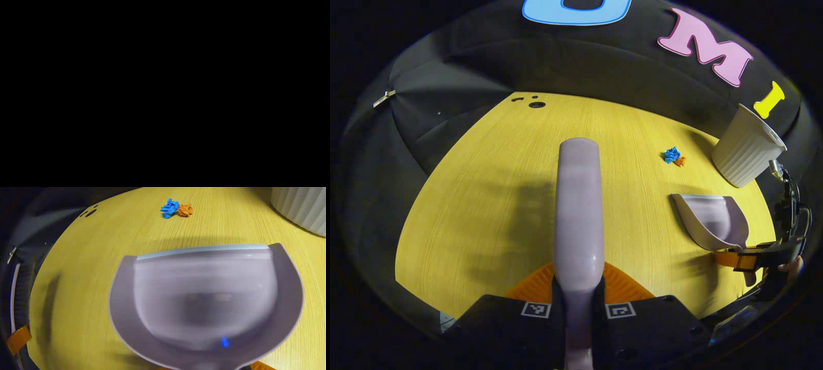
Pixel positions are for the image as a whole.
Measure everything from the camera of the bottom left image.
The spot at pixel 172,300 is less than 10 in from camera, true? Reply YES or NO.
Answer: YES.
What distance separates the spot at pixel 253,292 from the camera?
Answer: It's about 5.2 in away.
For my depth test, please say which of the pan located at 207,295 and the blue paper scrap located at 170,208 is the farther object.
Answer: The blue paper scrap sits farther back.
